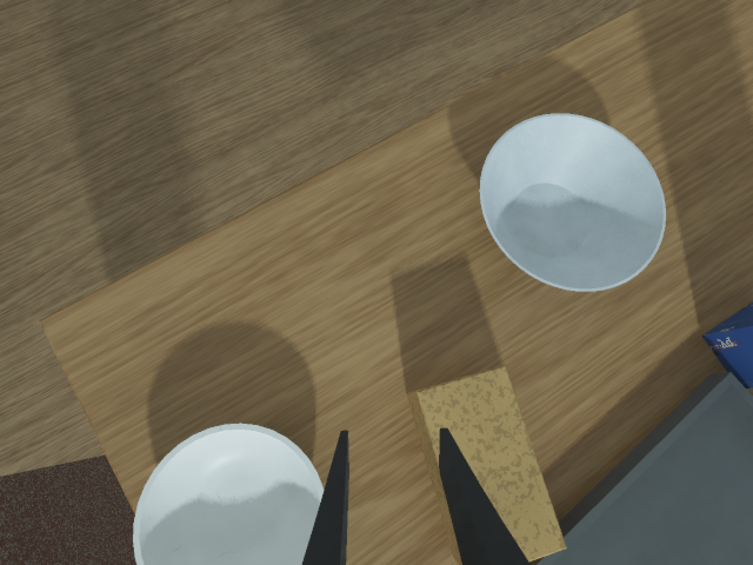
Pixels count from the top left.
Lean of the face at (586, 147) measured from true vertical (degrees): 40 deg
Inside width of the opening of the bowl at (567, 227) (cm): 11cm
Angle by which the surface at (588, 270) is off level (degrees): 49 deg
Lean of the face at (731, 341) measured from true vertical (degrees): 0 deg
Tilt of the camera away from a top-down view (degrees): 15 deg
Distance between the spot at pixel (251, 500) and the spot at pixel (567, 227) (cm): 26cm
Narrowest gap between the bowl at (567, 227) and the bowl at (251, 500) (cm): 15cm
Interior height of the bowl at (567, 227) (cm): 3cm
